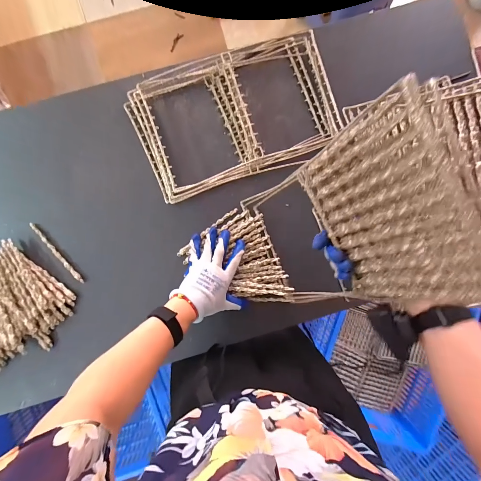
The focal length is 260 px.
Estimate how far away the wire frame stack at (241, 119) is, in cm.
52.6
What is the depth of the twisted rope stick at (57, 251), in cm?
53.2
